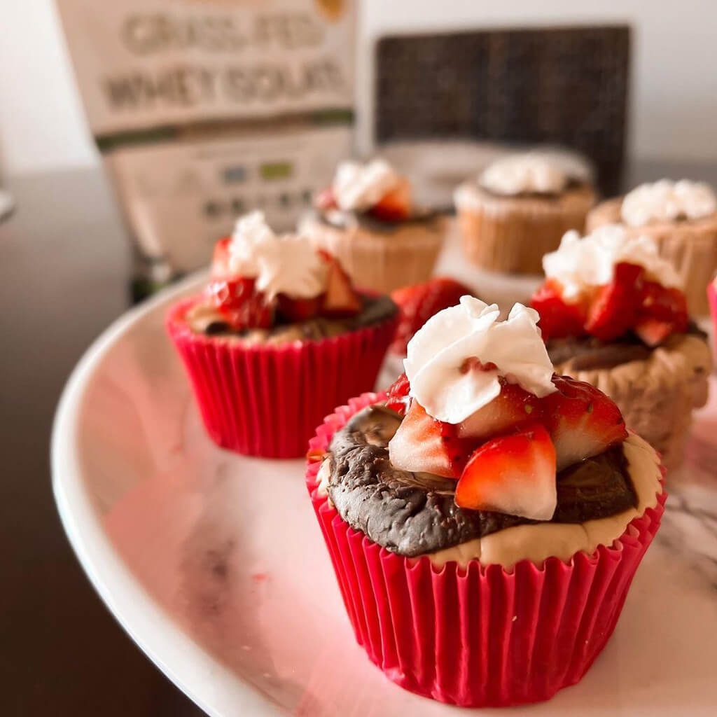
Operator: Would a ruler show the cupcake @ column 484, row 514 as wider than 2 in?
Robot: Yes
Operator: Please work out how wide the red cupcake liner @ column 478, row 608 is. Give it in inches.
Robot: 2.5 in
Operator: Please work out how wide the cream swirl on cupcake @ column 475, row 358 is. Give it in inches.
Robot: 1.0 in
